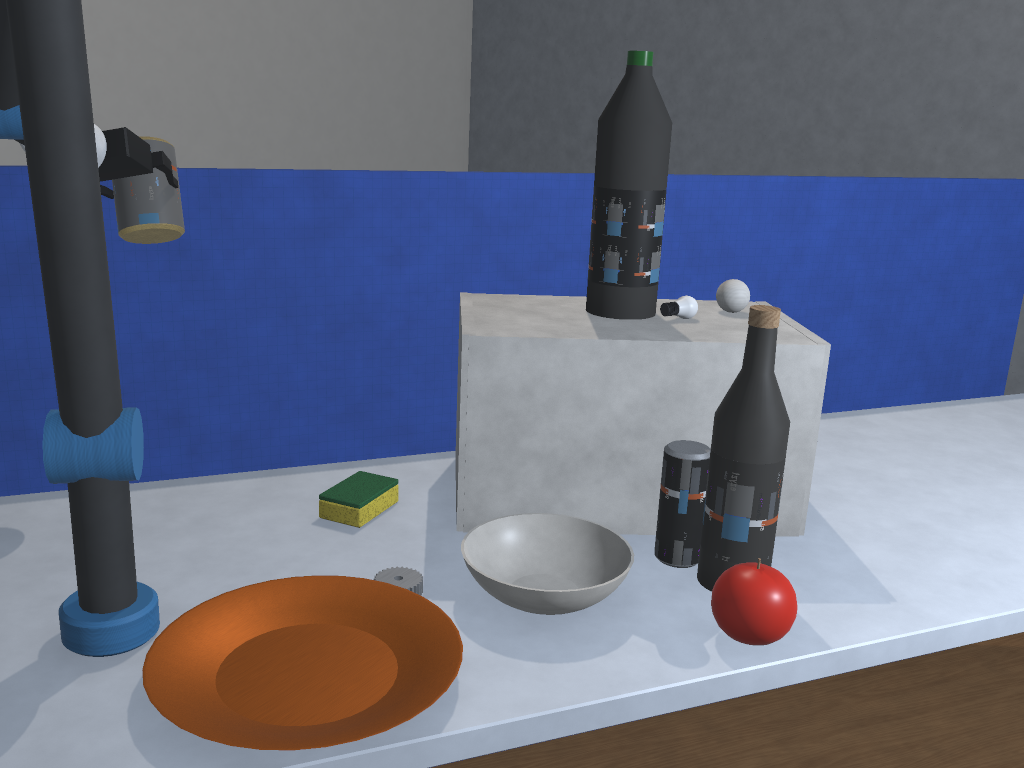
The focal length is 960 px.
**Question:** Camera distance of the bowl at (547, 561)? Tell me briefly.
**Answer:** The camera is 104.5 cm from the bowl at (547, 561).

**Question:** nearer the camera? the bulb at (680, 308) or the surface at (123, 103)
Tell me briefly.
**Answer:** The bulb at (680, 308) is closer to the camera.

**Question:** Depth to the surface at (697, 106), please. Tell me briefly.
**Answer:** It's 414.4 cm away.

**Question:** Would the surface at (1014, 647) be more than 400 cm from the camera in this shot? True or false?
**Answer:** False

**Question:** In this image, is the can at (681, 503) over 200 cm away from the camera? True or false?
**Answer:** False

